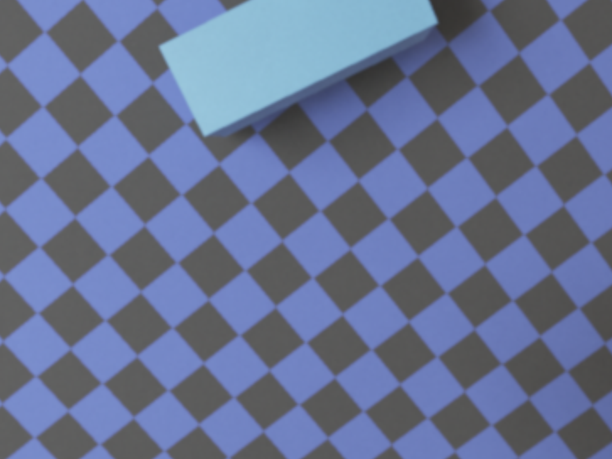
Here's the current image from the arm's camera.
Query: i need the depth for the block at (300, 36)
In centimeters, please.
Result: 20.6 cm
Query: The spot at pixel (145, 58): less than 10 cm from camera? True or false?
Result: False
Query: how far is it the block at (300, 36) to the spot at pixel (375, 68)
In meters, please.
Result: 0.045 m
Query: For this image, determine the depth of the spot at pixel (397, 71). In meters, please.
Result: 0.242 m
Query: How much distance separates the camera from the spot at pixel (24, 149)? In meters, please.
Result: 0.255 m
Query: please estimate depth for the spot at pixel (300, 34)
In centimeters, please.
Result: 20.6 cm
